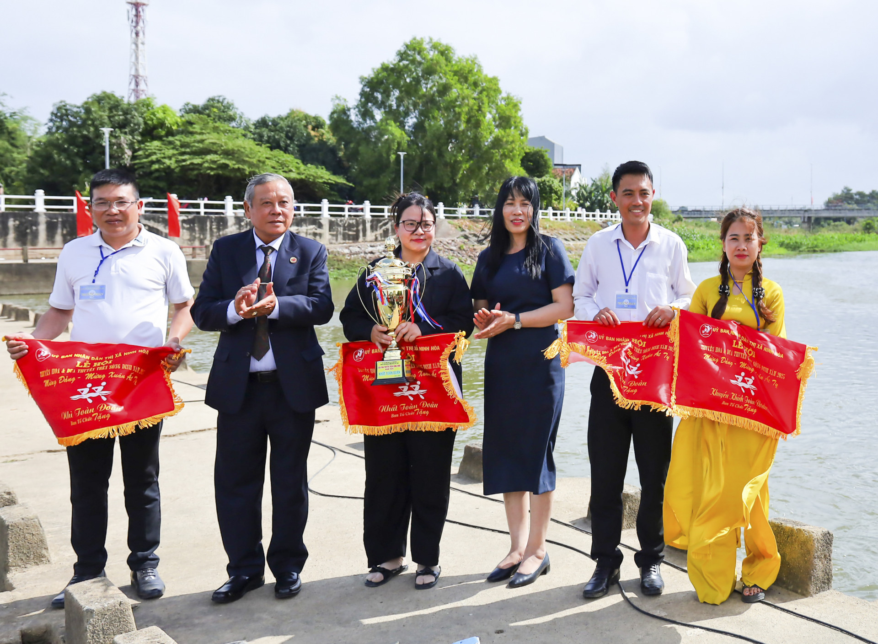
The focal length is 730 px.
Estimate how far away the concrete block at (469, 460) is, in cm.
535.2
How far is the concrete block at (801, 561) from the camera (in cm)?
344.5
